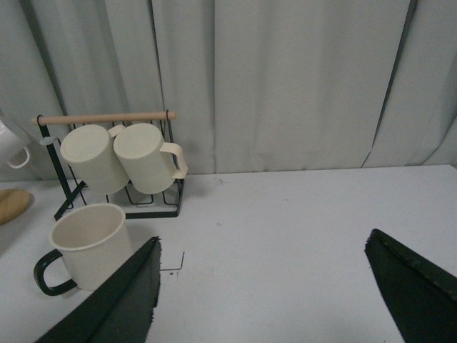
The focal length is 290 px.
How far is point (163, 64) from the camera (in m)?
0.493
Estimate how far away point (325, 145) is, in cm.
61.4
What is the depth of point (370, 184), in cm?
60.5
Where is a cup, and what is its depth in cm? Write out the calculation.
Location: (89, 237)
Endpoints: (72, 211), (89, 290)
Apparent span = sqrt((89 - 72)**2 + (290 - 211)**2) = 81 px
Real span ~ 11.1 cm
Depth = focal length * real span / apparent span = 290 * 11.1 / 81 = 39.7 cm
